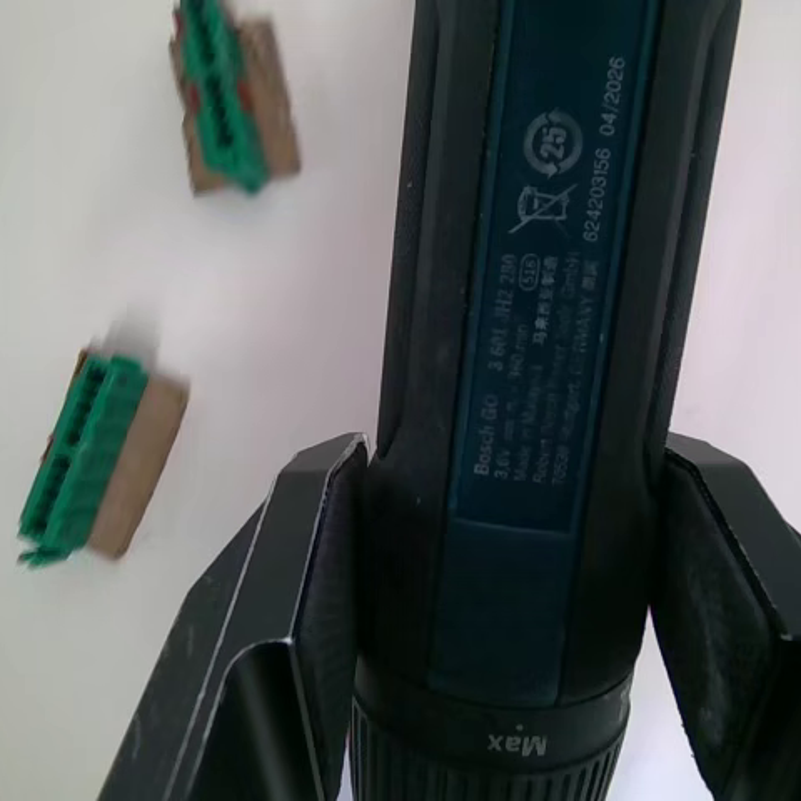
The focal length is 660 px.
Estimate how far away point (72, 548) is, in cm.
15.4
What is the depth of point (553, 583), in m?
0.075
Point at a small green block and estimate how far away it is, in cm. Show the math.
Position in the image: (104, 396)
Edge pixels: (40, 562), (119, 355)
Size in pixels = √((119 - 40)² + (562 - 355)²) = 222 px
Real size ≈ 5.4 cm
Distance from the camera = focal length × real size / size in pixels = 660 × 5.4 / 222 = 16.1 cm
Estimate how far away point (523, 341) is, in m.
0.070
